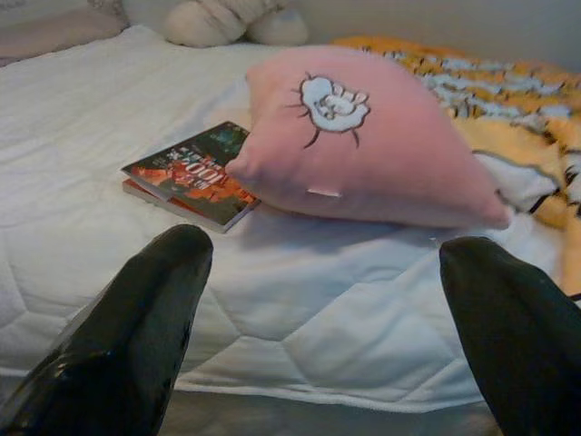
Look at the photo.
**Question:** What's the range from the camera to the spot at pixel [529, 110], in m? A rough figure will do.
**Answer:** 0.78 metres or so.

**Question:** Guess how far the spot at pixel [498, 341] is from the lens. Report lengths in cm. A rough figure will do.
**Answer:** Around 7 centimetres.

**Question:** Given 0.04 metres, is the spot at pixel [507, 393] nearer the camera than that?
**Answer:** No.

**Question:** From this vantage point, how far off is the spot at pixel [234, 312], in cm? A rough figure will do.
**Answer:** 33 centimetres, roughly.

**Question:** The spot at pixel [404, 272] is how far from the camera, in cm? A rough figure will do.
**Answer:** That's 36 centimetres.

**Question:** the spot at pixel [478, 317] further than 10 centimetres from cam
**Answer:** No.

